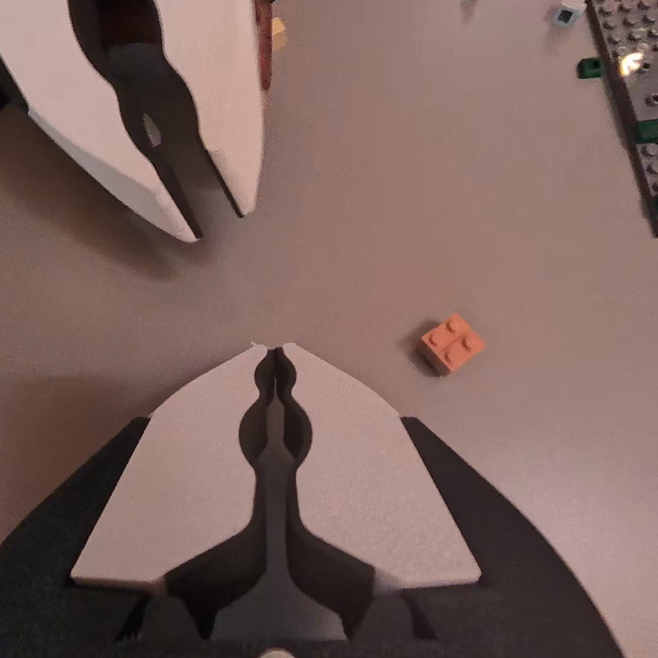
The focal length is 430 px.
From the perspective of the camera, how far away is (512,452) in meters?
0.158

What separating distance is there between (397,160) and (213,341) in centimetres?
11.0

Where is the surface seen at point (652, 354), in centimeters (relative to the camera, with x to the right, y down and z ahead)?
(11.6, 1.1, 17.3)

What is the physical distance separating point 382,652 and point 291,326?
0.430 feet

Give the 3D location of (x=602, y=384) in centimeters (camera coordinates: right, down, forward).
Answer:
(9.7, 2.2, 16.8)

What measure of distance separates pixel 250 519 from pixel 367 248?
13.5cm

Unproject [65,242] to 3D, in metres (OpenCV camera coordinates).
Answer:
(-0.117, -0.037, 0.180)

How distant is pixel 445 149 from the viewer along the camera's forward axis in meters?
0.201

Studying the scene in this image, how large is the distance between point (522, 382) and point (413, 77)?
14.3 cm

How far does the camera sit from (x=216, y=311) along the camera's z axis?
0.566ft

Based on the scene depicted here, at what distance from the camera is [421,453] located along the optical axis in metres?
0.087

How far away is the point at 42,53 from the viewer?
0.114m

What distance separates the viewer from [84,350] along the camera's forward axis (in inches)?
6.48

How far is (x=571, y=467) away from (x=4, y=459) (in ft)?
0.692

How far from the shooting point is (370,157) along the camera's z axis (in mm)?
199

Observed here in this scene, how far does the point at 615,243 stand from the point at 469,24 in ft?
0.398

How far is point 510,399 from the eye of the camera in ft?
0.541

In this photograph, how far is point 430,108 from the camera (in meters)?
0.208
